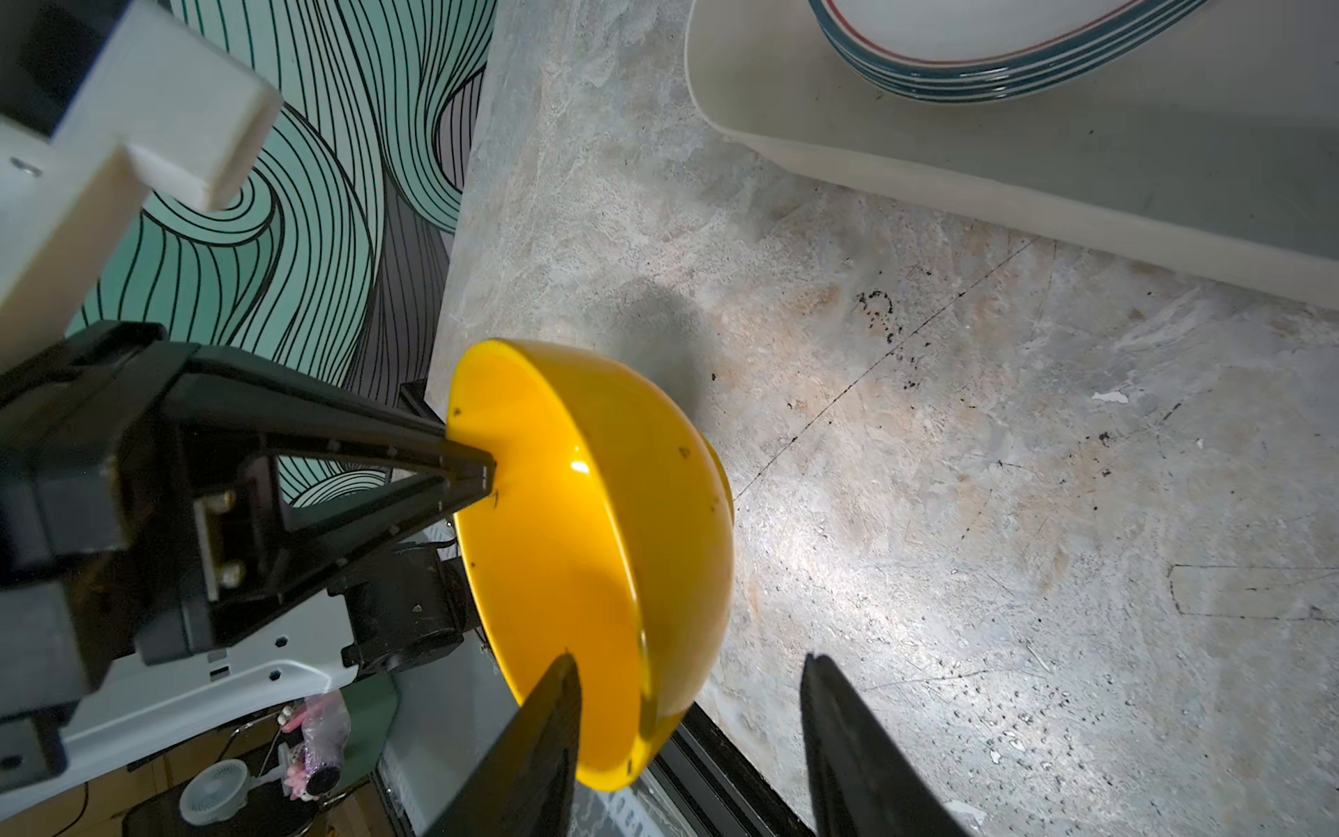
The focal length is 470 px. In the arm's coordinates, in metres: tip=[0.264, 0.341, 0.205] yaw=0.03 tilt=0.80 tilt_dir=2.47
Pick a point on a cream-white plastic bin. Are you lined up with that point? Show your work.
Cream-white plastic bin: at (1174, 161)
Spot straight below the gripper: (909, 518)
Gap right in the picture ~ 0.100 m
Gap up in the picture ~ 0.144 m
Picture right, in the arm's axes = (cos(yaw), sin(yaw)) = (cos(0.03), sin(0.03)) = (1.000, 0.030)
Picture up, in the arm's axes = (-sin(yaw), cos(yaw)) = (-0.030, 1.000)
Move = gap right * picture right + gap up * picture up = 0.100 * (1.000, 0.030) + 0.144 * (-0.030, 1.000) = (0.096, 0.147) m
Target = tip + move = (0.264, 0.341) + (0.096, 0.147) = (0.360, 0.488) m
Length of the move = sqrt(0.096**2 + 0.147**2) = 0.176 m
Lined up (within 0.02 m)? 0.176 >= 0.02, so no
